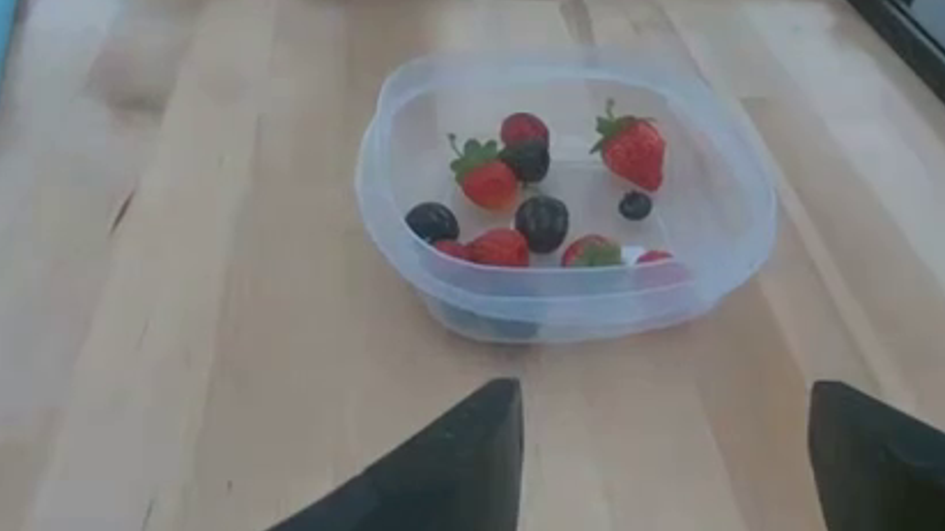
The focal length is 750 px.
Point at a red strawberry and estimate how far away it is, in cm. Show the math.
Position in the image: (633, 145)
Endpoints: (596, 127), (662, 164)
Span in pixels = √((662 - 596)² + (164 - 127)²) = 76 px
Physical span ≈ 4.0 cm
Depth = focal length × physical span / span in pixels = 750 × 4.0 / 76 = 39.5 cm
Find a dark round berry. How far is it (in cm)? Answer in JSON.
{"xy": [433, 217], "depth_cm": 32.1}
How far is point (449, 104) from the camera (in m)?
0.36
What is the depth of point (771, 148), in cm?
43.4
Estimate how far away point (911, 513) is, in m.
0.08
